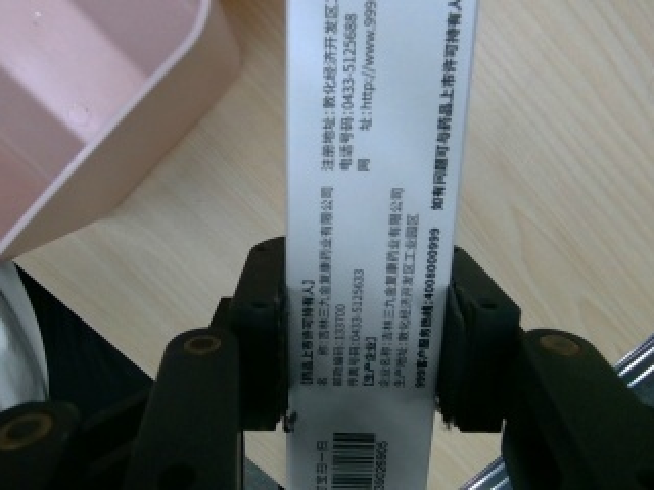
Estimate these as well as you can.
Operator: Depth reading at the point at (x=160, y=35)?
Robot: 0.256 m.
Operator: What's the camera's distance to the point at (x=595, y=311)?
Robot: 0.317 m.
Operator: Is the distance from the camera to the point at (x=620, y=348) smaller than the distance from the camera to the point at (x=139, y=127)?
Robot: No.
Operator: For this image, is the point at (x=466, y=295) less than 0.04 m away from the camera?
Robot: No.
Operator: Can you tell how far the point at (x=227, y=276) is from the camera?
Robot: 0.293 m.
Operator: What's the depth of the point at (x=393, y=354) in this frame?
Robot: 0.085 m.
